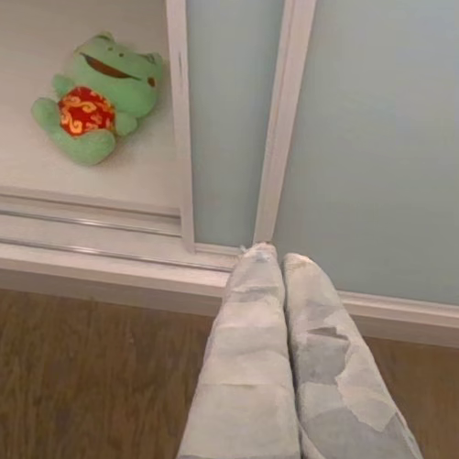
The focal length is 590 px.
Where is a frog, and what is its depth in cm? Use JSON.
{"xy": [107, 81], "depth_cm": 73.3}
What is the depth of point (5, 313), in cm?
76.0
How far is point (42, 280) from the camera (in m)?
0.752
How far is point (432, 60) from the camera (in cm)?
40.4
